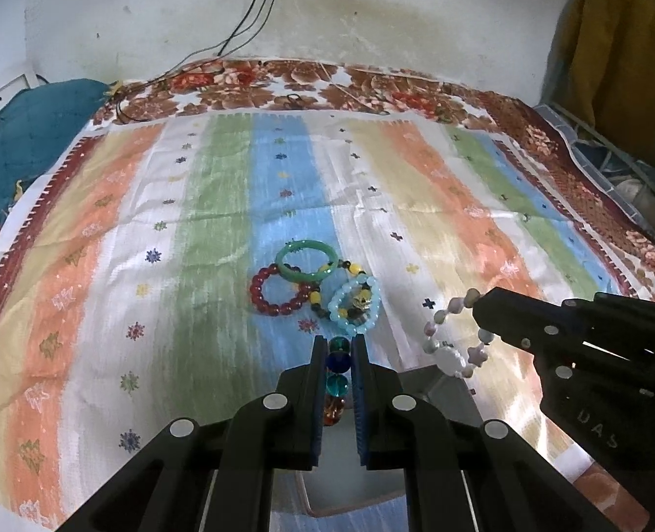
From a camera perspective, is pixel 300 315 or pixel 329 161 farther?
pixel 329 161

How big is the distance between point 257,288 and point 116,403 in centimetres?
20.0

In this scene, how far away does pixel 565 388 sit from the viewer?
70mm

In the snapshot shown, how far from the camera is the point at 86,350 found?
0.236 metres

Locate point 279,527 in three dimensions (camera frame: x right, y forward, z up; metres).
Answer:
(-0.040, 0.164, -0.201)

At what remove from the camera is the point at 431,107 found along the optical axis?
0.804m

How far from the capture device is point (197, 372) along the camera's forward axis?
0.815ft

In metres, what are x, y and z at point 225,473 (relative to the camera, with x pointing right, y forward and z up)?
(-0.022, 0.050, -0.044)

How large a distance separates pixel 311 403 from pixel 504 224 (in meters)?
0.537

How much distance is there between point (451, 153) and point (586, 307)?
64.2cm

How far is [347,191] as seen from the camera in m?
0.470

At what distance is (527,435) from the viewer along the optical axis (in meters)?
0.221

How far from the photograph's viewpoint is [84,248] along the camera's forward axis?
32.5 centimetres

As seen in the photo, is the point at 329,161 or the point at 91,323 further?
the point at 329,161

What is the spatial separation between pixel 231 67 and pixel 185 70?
0.155 m

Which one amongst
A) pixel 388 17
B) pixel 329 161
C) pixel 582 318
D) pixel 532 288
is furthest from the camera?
pixel 388 17

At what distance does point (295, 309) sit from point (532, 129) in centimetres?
112.6

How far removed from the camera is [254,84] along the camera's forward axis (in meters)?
0.761

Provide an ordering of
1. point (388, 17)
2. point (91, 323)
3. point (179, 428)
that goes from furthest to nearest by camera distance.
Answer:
point (388, 17) → point (91, 323) → point (179, 428)

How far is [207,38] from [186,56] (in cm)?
8.9

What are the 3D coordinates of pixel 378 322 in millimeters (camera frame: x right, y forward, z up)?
(55, 318, -61)

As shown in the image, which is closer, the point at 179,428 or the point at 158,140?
the point at 179,428

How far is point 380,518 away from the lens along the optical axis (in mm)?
175
